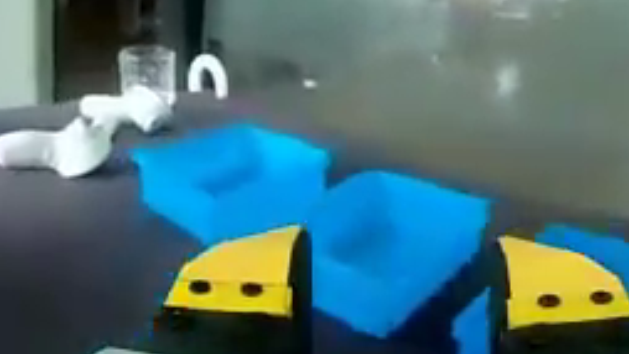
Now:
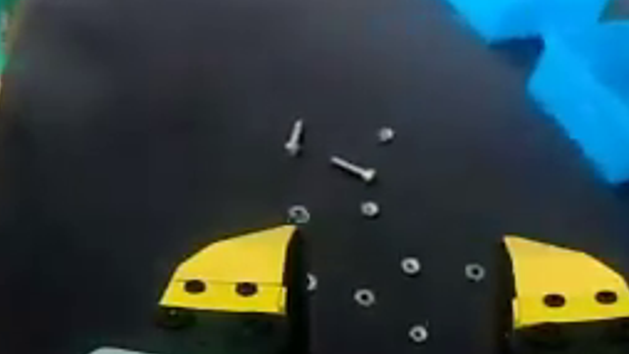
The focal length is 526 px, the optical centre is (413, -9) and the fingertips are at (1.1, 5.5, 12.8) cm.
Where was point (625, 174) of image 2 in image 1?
[391, 325]
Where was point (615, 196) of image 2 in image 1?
[390, 346]
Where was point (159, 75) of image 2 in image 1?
out of view
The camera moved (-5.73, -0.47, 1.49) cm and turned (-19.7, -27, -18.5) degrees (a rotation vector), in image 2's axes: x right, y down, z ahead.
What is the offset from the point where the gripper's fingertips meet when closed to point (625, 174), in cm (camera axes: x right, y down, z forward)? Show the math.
Match in image 1: (391, 325)
Lens distortion: too large to triangulate
Estimated depth ≈ 32.1 cm
Right of the camera ≈ 14.4 cm
Down from the camera ≈ 12.4 cm
From the fingertips = (right, down, depth) − fingertips = (14.4, 12.4, 32.1) − (1.1, 5.5, 12.8) = (13.3, 6.9, 19.3) cm
Between the fingers? no
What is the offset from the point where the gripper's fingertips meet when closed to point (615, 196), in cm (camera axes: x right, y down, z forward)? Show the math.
Match in image 1: (390, 346)
Lens distortion: too large to triangulate
Estimated depth ≈ 31.6 cm
Right of the camera ≈ 13.6 cm
Down from the camera ≈ 13.8 cm
From the fingertips = (right, down, depth) − fingertips = (13.6, 13.8, 31.6) − (1.1, 5.5, 12.8) = (12.5, 8.3, 18.8) cm
Between the fingers? no
